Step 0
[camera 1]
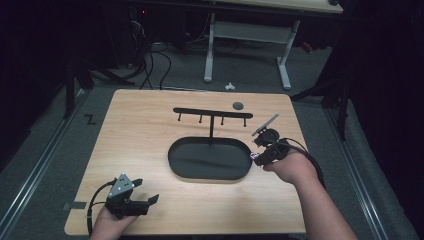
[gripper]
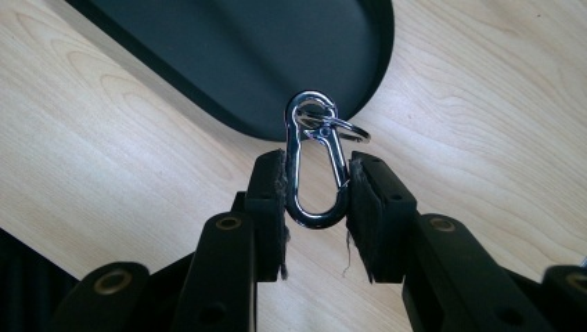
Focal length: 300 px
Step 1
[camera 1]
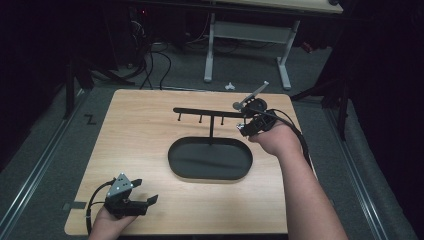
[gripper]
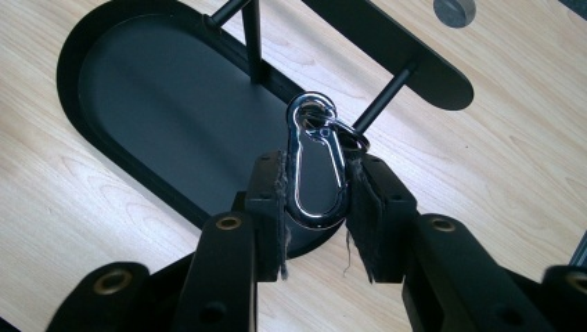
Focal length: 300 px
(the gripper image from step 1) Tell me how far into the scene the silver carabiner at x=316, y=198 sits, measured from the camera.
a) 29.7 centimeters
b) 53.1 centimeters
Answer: a) 29.7 centimeters
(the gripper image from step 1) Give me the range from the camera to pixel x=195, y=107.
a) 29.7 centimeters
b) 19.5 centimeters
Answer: a) 29.7 centimeters
